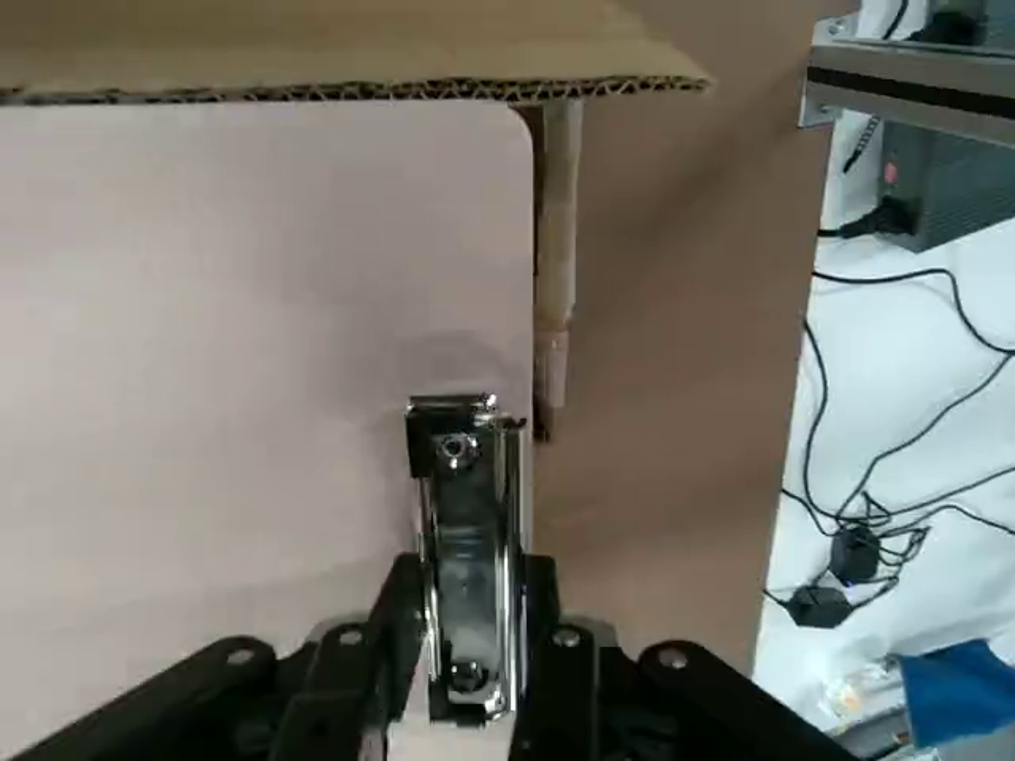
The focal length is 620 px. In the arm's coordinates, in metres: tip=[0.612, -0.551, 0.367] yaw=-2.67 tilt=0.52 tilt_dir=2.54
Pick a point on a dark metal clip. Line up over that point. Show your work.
Dark metal clip: pixel (462, 478)
Going straight down, the gripper lands at: (477, 588)
Offset right in the picture ≈ -0.002 m
Offset up in the picture ≈ 0.036 m
Picture right, in the arm's axes = (cos(yaw), sin(yaw)) = (cos(-2.67), sin(-2.67)) = (-0.891, -0.454)
Picture up, in the arm's axes = (-sin(yaw), cos(yaw)) = (0.454, -0.891)
Move = offset right · picture right + offset up · picture up = -0.002 · (-0.891, -0.454) + 0.036 · (0.454, -0.891) = (0.018, -0.031) m
Target = tip + move = (0.612, -0.551) + (0.018, -0.031) = (0.630, -0.582) m
Distance to move = √(0.018² + (-0.031)²) = 0.036 m
Lined up before the move (within 0.02 m)? 0.036 ≥ 0.02, so no
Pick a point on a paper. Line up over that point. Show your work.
Paper: pixel (240, 351)
Going straight down, the gripper lands at: (477, 588)
Offset right in the picture ≈ -0.047 m
Offset up in the picture ≈ 0.058 m
Picture right, in the arm's axes = (cos(yaw), sin(yaw)) = (cos(-2.67), sin(-2.67)) = (-0.891, -0.454)
Picture up, in the arm's axes = (-sin(yaw), cos(yaw)) = (0.454, -0.891)
Move = offset right · picture right + offset up · picture up = -0.047 · (-0.891, -0.454) + 0.058 · (0.454, -0.891) = (0.068, -0.030) m
Target = tip + move = (0.612, -0.551) + (0.068, -0.030) = (0.680, -0.581) m
Distance to move = √(0.068² + (-0.030)²) = 0.074 m
Lined up before the move (within 0.02 m)? 0.074 ≥ 0.02, so no
